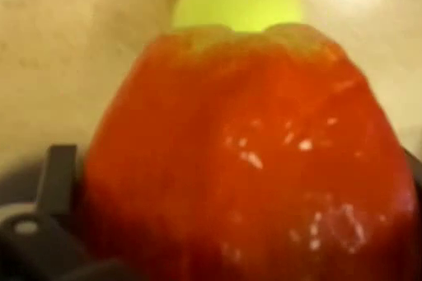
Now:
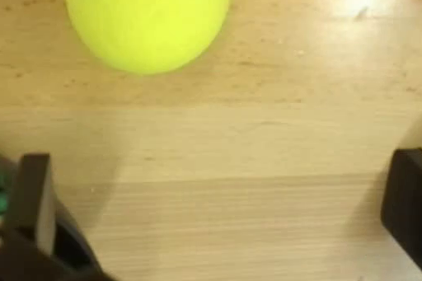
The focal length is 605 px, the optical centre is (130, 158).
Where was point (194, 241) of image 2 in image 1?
hidden
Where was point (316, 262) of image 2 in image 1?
hidden
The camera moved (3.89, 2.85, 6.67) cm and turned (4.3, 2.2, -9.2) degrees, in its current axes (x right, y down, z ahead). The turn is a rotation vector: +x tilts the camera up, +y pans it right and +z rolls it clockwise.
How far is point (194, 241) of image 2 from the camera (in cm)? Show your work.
Match in image 1: hidden, so can't triangulate
Depth by eye ~ 30.7 cm
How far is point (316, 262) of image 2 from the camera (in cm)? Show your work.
Match in image 1: hidden, so can't triangulate
Depth by eye ~ 32.4 cm
